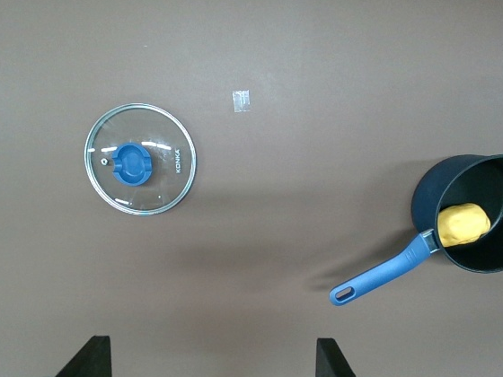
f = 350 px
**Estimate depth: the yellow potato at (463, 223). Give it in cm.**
I'd estimate 51.6 centimeters.

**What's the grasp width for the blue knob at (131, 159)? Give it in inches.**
It's about 2.1 inches across.

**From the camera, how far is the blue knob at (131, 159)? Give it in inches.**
That's 19.6 inches.

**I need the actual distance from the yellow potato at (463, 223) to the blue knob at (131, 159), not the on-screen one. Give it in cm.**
Roughly 49.8 centimeters in a straight line.

